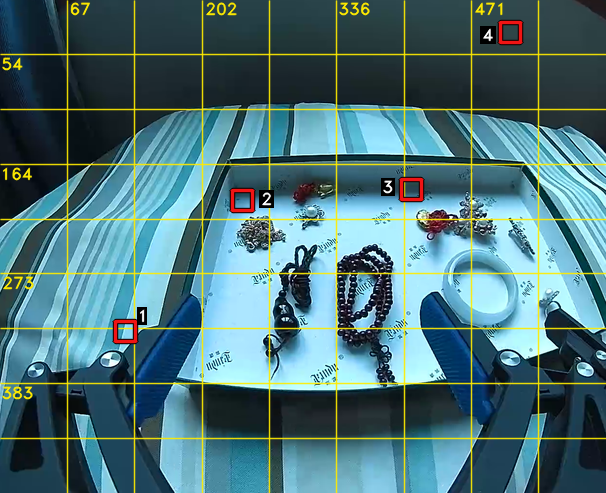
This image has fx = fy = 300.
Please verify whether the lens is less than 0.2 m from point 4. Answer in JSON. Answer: {"answer": false}
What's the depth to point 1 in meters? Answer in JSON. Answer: {"answer_m": 0.204}
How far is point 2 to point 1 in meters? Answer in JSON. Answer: {"answer_m": 0.167}
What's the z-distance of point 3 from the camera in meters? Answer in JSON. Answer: {"answer_m": 0.288}
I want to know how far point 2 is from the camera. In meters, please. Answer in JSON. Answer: {"answer_m": 0.291}
